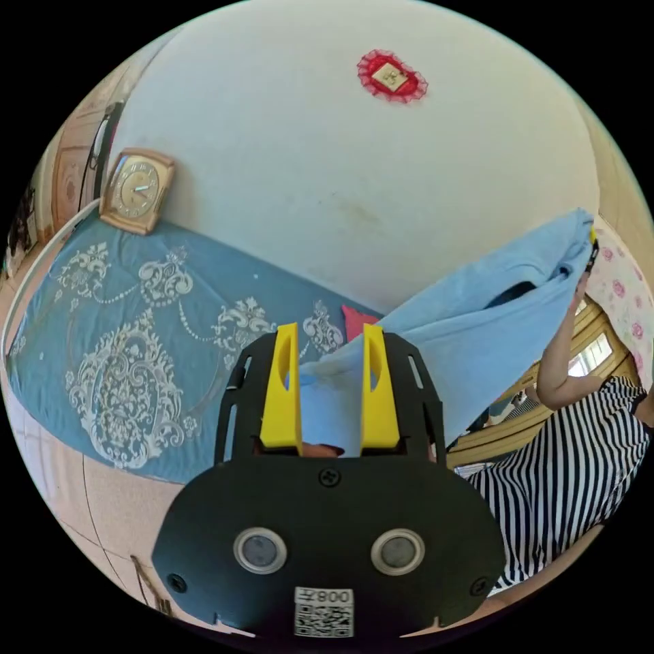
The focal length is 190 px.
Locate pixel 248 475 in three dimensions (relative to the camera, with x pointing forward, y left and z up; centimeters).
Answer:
(4.5, 2.5, -4.3)

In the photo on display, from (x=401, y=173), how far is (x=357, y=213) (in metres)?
0.266

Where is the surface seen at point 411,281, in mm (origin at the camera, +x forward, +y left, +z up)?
(1147, -532, 333)

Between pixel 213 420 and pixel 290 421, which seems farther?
pixel 213 420

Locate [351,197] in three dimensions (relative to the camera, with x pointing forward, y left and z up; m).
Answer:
(0.678, -0.092, 0.563)

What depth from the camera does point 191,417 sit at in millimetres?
392

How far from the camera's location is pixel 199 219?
62.6 centimetres

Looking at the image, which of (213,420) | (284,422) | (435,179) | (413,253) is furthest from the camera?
(413,253)

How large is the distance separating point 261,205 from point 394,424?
86.2 cm

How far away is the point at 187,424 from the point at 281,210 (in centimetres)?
82.4

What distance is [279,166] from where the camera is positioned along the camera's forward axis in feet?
1.744

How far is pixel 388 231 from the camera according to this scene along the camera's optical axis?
834 mm

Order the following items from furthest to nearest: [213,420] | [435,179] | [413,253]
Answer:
[413,253] > [435,179] > [213,420]

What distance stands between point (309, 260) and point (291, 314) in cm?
31.4

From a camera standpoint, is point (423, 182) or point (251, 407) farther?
point (423, 182)

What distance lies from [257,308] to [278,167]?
0.559m

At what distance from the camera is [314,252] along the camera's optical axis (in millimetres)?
894

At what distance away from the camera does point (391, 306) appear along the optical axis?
1.328 m

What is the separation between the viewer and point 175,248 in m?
0.572

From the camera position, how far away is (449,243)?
901 mm

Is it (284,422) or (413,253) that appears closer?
(284,422)

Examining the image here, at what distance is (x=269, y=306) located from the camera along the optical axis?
29.91 inches

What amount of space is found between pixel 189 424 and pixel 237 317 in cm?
39.2
